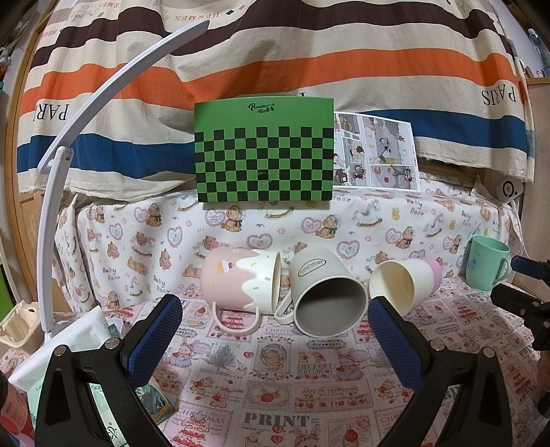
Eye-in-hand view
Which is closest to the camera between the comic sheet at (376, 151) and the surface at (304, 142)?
Pretty sure it's the surface at (304, 142).
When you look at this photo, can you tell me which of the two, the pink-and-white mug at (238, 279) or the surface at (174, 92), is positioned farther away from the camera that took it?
The surface at (174, 92) is farther.
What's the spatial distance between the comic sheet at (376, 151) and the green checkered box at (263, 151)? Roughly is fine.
Straight line: 10 inches.
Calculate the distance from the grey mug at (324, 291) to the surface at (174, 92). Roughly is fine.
15 inches
